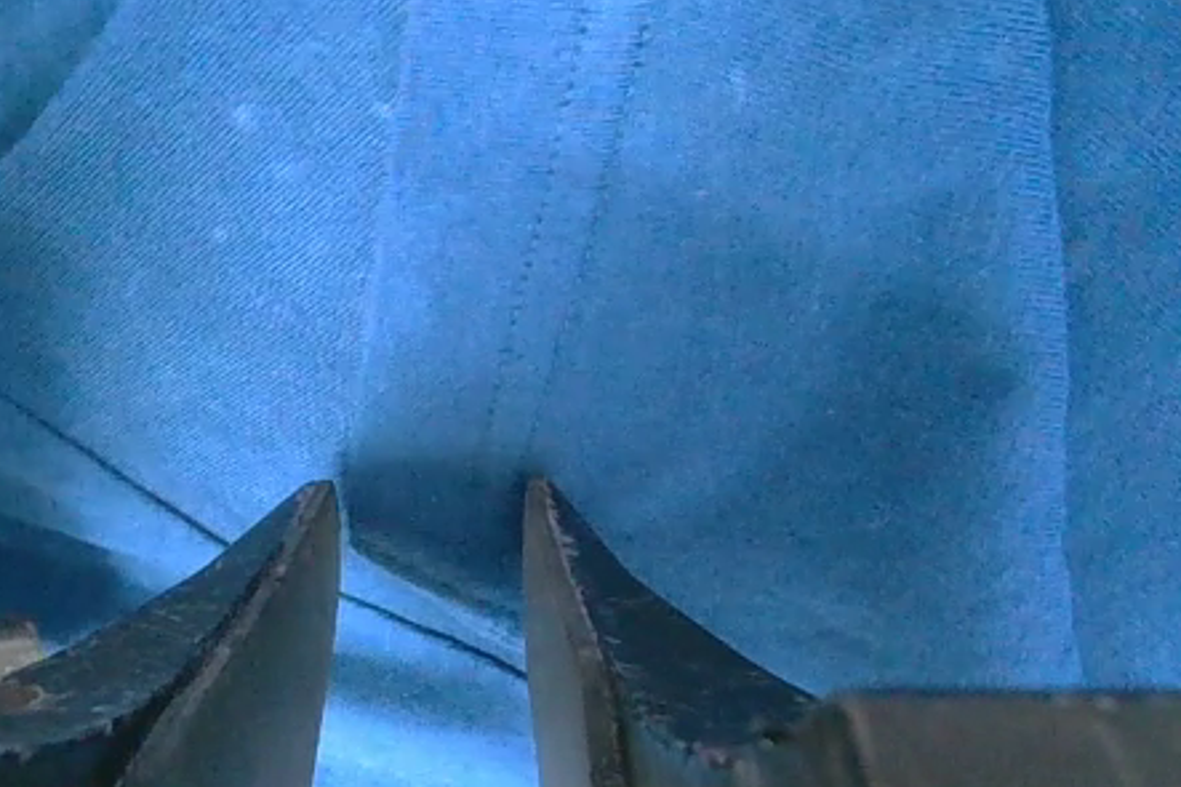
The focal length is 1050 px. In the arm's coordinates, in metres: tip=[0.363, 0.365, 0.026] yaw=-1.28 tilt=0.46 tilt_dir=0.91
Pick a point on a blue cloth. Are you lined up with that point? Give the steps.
Blue cloth: at (753, 142)
Going straight down, the gripper lands at: (426, 509)
Offset right in the image ≈ 0.038 m
Offset up in the image ≈ 0.055 m
Image right, in the arm's axes = (cos(yaw), sin(yaw)) = (cos(-1.28), sin(-1.28)) = (0.287, -0.958)
Image up, in the arm's axes = (-sin(yaw), cos(yaw)) = (0.958, 0.287)
Move = offset right * image right + offset up * image up = 0.038 * (0.287, -0.958) + 0.055 * (0.958, 0.287) = (0.064, -0.021) m
New position = tip + move = (0.363, 0.365) + (0.064, -0.021) = (0.427, 0.344) m
Length of the move = sqrt(0.064^2 + (-0.021)^2) = 0.067 m
Lined up (within 0.02 m)? 0.067 >= 0.02, so no
